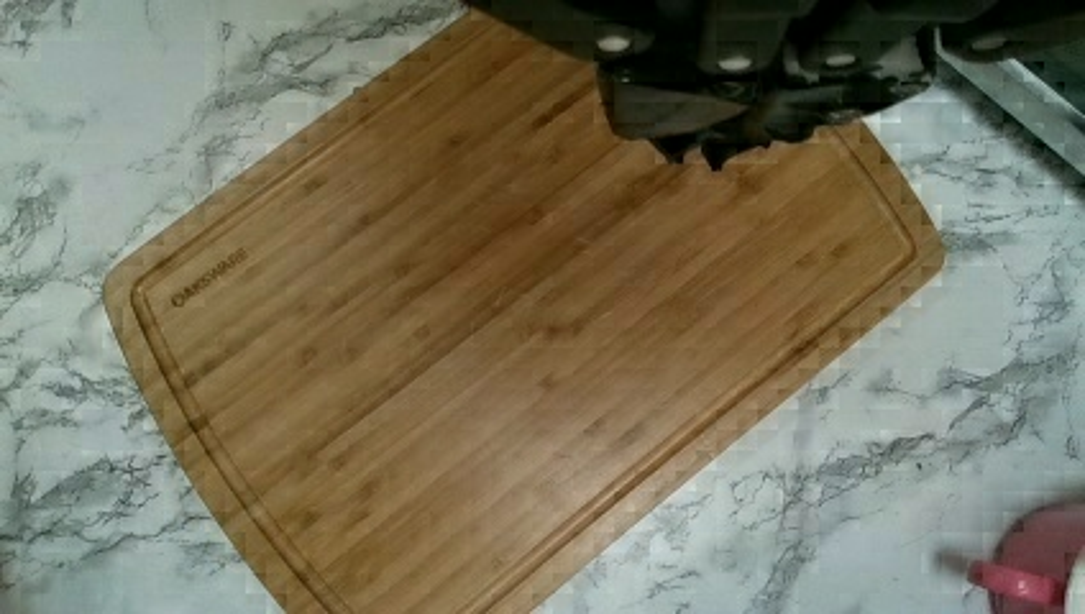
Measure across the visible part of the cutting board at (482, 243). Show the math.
True span ≈ 29.6 cm
Opposite edges: (366, 87), (669, 496)
Span in the image = √((669 − 366)² + (496 − 87)²) = 509 px
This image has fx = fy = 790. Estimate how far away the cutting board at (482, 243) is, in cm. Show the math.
Distance from the camera = focal length × true span ÷ span in the image = 790 × 29.6 ÷ 509 = 45.9 cm
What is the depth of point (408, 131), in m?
0.47
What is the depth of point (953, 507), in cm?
43.2
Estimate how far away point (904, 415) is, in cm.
44.1
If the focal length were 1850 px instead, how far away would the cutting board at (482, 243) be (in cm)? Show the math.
Distance from the camera = focal length × true span ÷ span in the image = 1850 × 29.6 ÷ 509 = 107.6 cm
